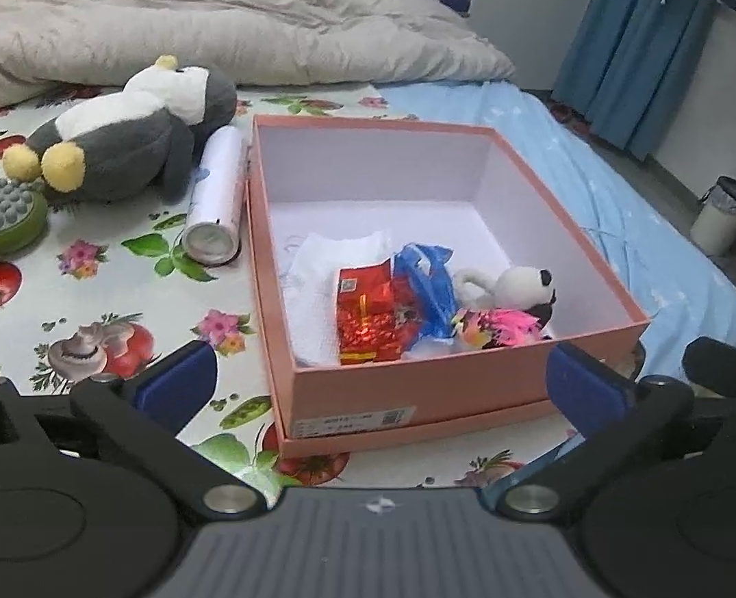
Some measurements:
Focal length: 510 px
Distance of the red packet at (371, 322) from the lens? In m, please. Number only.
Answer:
0.465
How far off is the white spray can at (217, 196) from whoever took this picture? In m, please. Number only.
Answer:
0.519
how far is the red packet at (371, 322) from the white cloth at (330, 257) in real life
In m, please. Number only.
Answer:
0.106
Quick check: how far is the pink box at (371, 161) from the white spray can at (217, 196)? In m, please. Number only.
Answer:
0.194
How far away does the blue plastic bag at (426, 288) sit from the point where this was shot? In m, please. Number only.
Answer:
0.471
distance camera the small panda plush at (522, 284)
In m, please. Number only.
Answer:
0.466
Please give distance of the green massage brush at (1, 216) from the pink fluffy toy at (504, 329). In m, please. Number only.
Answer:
0.508
